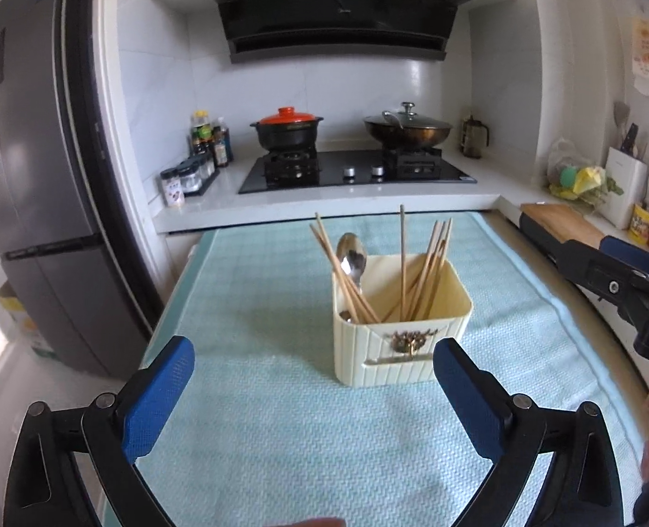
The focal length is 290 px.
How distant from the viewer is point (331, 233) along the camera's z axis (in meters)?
0.69

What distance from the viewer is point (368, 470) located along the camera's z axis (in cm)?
25.8

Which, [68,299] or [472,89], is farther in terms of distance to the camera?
[472,89]

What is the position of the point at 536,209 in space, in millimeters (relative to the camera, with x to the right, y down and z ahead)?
(569, -140, 604)

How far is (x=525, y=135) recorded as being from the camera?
781mm

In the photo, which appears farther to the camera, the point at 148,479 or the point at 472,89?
the point at 472,89

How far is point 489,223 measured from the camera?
708 millimetres

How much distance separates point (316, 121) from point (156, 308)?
80.1 cm

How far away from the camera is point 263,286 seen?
536 mm

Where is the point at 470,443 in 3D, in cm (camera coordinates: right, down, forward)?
(18.0, 22.0, 26.7)

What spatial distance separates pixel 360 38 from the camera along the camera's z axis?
84.3 cm

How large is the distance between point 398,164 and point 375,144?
1.105 feet

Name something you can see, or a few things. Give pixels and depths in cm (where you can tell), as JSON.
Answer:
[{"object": "metal spoon", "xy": [352, 259], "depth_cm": 36.7}, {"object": "red-lidded pot", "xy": [287, 129], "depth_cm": 82.8}, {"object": "fridge", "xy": [26, 182]}, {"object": "wok", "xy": [407, 129], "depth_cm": 78.9}, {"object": "light green mat", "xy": [268, 438], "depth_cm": 29.6}, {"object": "cream utensil holder", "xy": [400, 345], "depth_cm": 29.8}]

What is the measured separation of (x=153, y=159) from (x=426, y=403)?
2.916 feet

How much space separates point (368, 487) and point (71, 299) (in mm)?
1153

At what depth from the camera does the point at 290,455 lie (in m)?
0.28

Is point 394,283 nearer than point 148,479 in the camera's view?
No

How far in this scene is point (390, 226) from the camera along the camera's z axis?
0.70 metres
